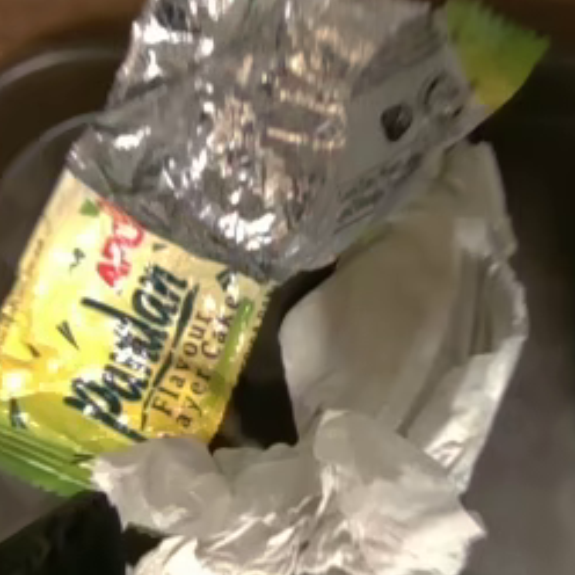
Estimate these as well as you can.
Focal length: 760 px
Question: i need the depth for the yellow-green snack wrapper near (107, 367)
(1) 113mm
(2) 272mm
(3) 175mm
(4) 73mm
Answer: (3)

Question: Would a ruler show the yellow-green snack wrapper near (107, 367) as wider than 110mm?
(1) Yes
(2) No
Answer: (2)

